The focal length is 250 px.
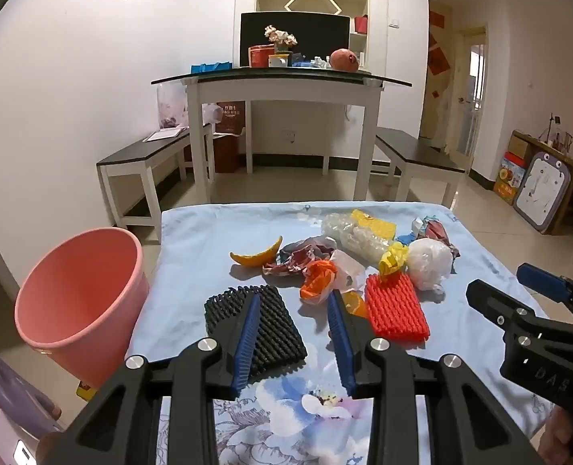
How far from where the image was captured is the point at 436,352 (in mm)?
193

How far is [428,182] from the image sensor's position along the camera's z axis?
1.958m

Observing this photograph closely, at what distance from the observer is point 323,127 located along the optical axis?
1833 millimetres

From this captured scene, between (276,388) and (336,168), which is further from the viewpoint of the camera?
(336,168)

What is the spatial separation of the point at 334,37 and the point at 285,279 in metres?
1.666

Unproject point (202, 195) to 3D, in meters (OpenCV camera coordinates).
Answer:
(-0.319, -0.140, 0.900)

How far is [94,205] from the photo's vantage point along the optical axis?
892mm

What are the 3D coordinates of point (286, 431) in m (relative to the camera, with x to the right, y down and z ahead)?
(-0.001, 0.152, 0.145)

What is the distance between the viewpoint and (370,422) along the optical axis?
145mm

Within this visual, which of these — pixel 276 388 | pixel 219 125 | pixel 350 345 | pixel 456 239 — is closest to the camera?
pixel 350 345

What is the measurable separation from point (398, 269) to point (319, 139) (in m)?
1.800

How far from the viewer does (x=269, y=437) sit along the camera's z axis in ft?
0.458

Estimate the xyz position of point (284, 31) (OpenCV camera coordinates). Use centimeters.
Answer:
(-2.5, -129.6, 120.7)

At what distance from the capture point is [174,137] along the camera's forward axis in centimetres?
116.1

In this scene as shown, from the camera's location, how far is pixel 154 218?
1036 mm

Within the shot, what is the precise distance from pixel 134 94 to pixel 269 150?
1.165 metres

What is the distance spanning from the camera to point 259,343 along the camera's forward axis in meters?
0.200

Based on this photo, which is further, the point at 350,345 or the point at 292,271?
the point at 292,271

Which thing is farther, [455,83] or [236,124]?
[455,83]

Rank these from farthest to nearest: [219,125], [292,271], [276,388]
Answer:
[219,125] → [292,271] → [276,388]

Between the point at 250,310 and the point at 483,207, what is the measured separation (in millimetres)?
2354

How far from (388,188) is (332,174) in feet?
1.510

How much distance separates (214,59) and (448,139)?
9.953 ft
